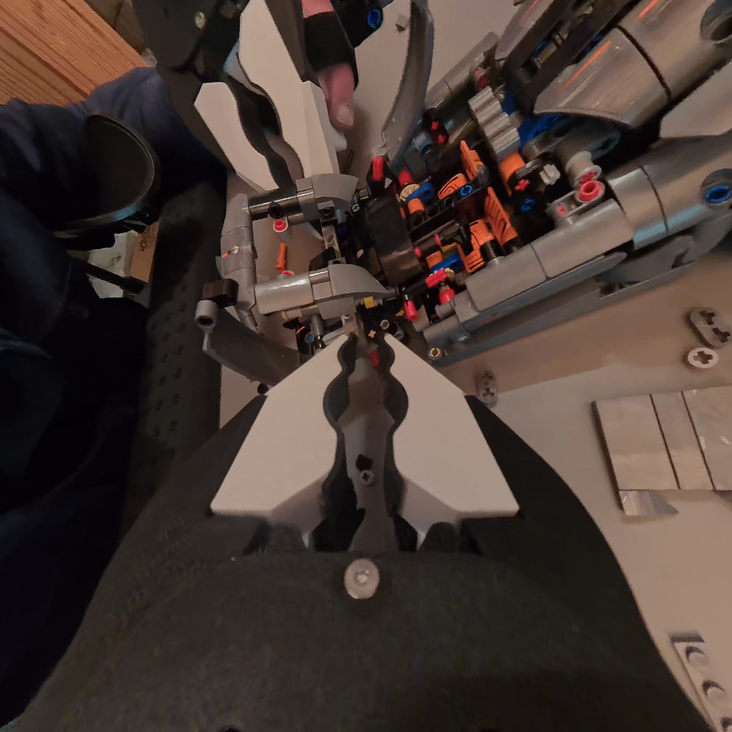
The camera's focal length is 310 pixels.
What is the depth value of pixel (583, 117)? Give it in millimetres.
96 mm
Is pixel (275, 335) out past 120 mm from the camera? Return a boolean.
true
What's the camera depth reading for pixel (124, 392)? Give it in millimetres.
274 mm
Of pixel (411, 387) and pixel (311, 178), is the latter farther from the camera? Return a boolean.
true
Which is nearer to the camera, would you say: pixel (192, 230) or pixel (120, 427)?
pixel (120, 427)
For the log: distance between pixel (275, 335) and pixel (411, 387)? Give it in millimetres.
160 mm
